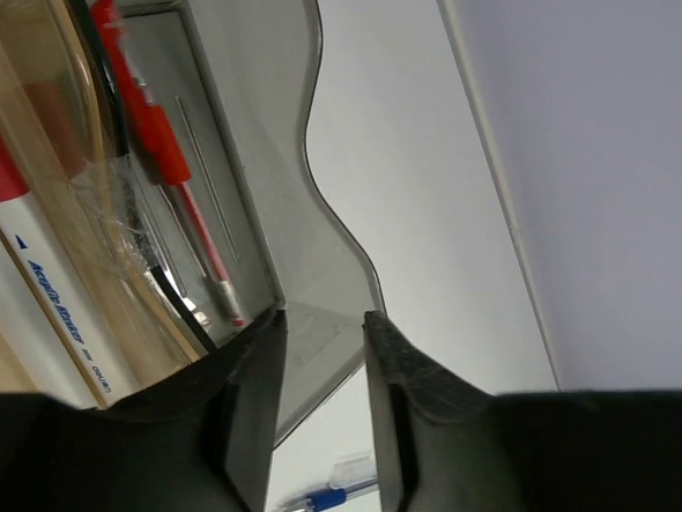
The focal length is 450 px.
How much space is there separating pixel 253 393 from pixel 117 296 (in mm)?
82

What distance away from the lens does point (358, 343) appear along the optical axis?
19.6cm

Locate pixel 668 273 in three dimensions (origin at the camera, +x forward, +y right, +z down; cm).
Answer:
(44.9, 32.9, 1.7)

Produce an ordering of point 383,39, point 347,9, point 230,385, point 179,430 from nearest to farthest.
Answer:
1. point 179,430
2. point 230,385
3. point 347,9
4. point 383,39

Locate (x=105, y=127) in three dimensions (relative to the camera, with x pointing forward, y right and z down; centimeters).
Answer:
(11.0, -5.7, -3.1)

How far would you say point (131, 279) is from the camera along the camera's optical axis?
138 millimetres

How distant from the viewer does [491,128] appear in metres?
0.42

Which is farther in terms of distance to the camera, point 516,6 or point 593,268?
point 593,268

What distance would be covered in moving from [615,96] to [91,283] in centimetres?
37.3

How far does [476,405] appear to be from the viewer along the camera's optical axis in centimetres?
7.0

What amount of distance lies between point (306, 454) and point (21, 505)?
9.95 inches

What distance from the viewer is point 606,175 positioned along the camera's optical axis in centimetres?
39.9

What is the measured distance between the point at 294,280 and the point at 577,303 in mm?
463

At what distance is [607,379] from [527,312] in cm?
23.0

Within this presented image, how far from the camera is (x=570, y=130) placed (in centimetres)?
38.3

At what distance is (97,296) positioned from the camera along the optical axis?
15.9cm

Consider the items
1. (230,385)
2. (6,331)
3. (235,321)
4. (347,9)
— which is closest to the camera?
(230,385)

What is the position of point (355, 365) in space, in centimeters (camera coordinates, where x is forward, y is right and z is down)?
(18.8, 0.6, 4.6)

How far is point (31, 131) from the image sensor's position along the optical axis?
0.459 feet

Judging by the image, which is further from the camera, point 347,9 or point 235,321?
point 347,9

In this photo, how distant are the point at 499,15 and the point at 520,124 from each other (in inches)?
3.85

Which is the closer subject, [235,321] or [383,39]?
[235,321]

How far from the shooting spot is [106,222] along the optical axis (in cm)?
12.9
